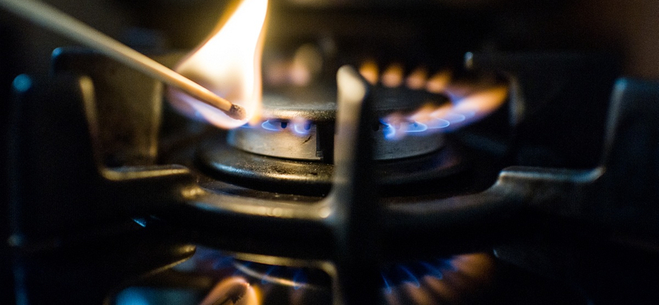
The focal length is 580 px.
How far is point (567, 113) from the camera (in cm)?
20.4
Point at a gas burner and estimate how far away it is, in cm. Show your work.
Location: (313, 143)
Opposite edges: (199, 151), (449, 141)
Span in the image = √((449 - 199)² + (151 - 141)²) = 250 px
Actual span ≈ 6.9 cm
Depth = focal length × actual span / span in the image = 580 × 6.9 / 250 = 16.0 cm
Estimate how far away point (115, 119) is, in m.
0.19
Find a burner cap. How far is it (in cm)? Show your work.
Location: (315, 124)
Opposite edges: (230, 131), (447, 100)
Span in the image = √((447 - 230)² + (131 - 100)²) = 219 px
Actual span ≈ 6.2 cm
Depth = focal length × actual span / span in the image = 580 × 6.2 / 219 = 16.4 cm
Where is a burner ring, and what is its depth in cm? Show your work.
Location: (316, 171)
Opposite edges: (198, 166), (462, 169)
Span in the image = √((462 - 198)² + (169 - 166)²) = 264 px
Actual span ≈ 7.1 cm
Depth = focal length × actual span / span in the image = 580 × 7.1 / 264 = 15.6 cm
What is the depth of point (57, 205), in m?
0.13
